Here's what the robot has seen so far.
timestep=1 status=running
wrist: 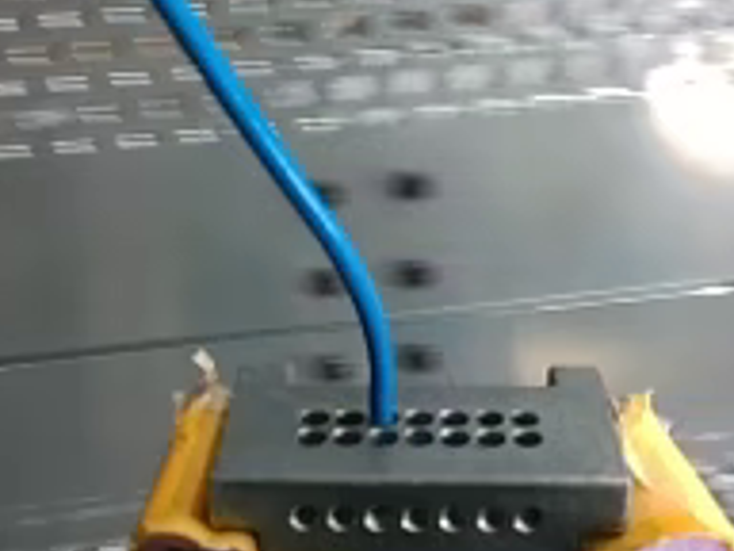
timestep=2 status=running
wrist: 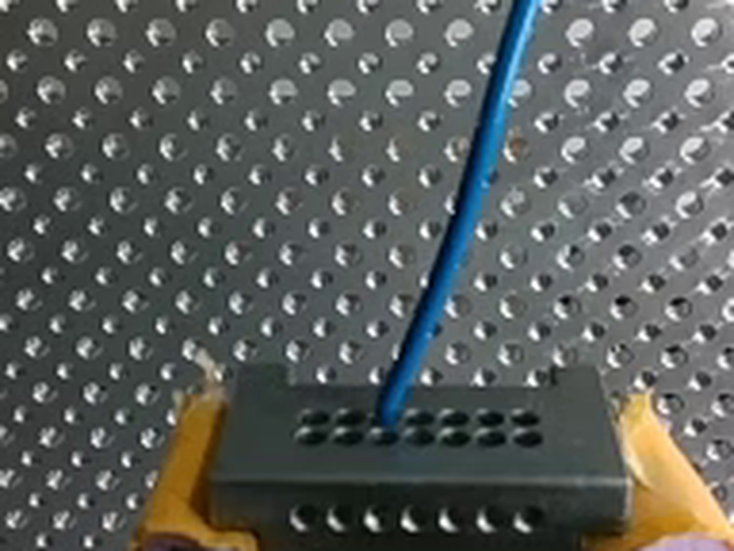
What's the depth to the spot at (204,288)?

16.8 inches

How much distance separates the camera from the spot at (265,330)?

17.1 inches

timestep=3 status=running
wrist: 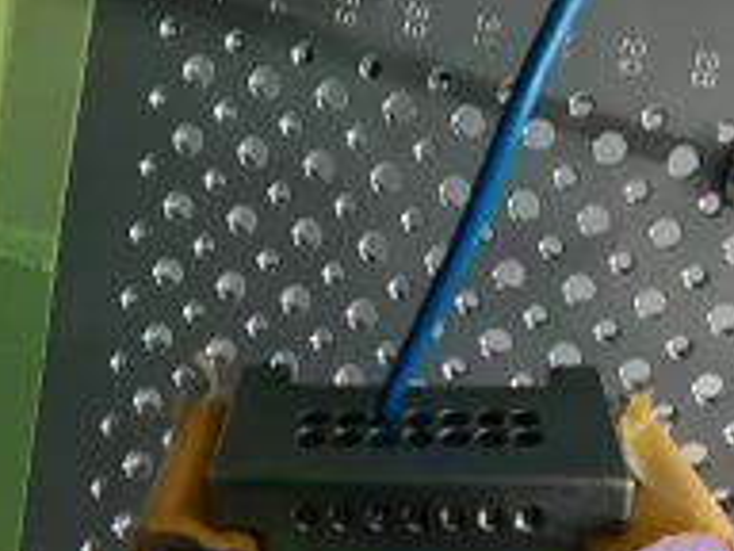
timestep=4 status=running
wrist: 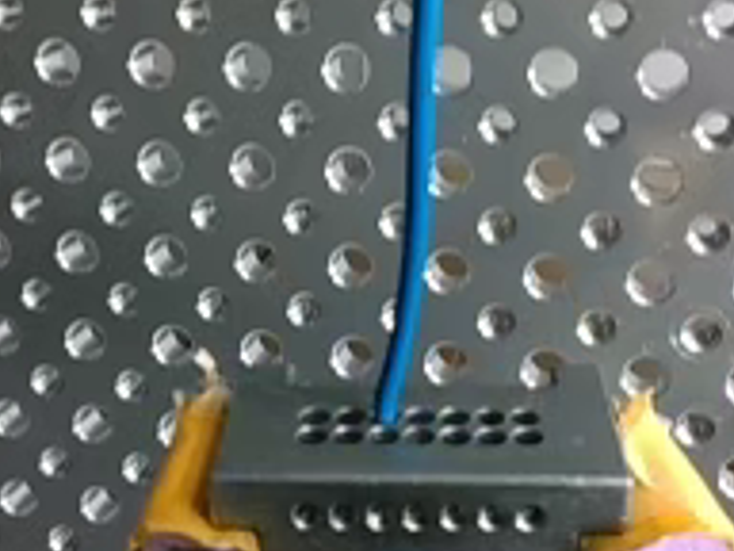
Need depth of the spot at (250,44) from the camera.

8.9 inches

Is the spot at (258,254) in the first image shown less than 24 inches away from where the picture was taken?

yep

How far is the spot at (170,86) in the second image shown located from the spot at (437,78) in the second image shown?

3.6 inches

